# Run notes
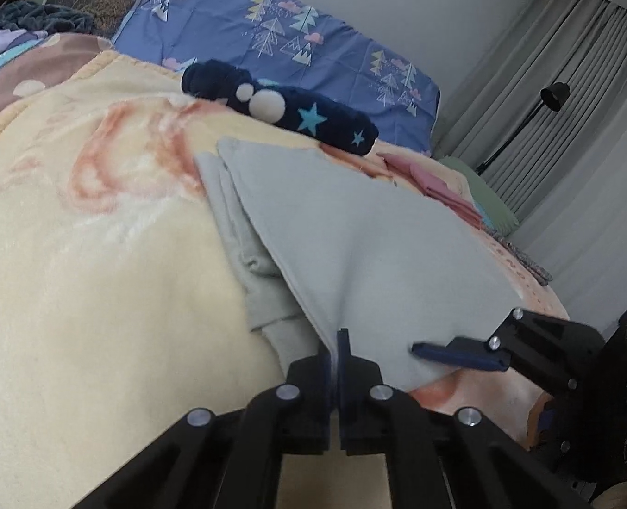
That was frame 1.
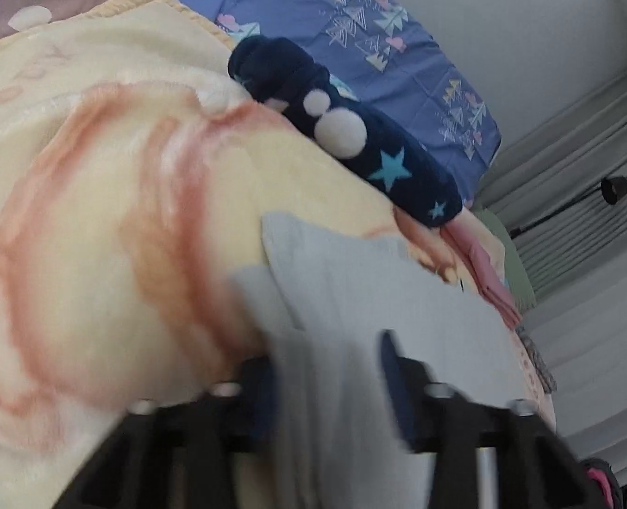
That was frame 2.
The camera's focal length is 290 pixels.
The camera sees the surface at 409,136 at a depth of 346 mm.
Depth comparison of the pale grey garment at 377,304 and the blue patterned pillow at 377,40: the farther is the blue patterned pillow.
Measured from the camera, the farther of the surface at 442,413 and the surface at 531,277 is the surface at 531,277.
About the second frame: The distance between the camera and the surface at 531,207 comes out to 1191 mm.
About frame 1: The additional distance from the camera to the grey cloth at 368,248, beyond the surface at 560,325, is 107 mm.
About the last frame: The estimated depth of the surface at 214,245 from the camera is 135 mm.
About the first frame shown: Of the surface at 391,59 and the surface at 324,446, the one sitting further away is the surface at 391,59.
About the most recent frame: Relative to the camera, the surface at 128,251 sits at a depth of 101 mm.
